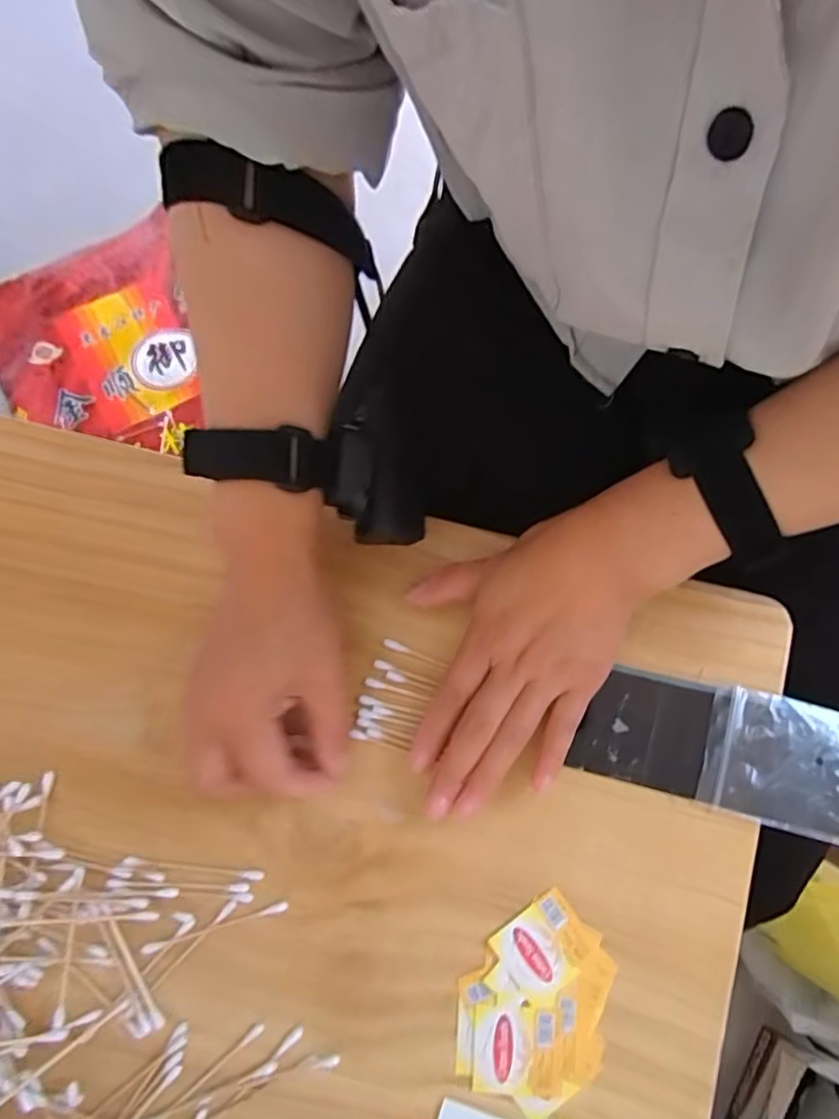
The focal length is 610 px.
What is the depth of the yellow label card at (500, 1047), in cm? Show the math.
Endpoints: (505, 998), (497, 1096)
Actual span ≈ 4.7 cm
Span in pixels = √((505 - 497)² + (1096 - 998)²) = 98 px
Depth = focal length · actual span / span in pixels = 610 · 4.7 / 98 = 29.3 cm
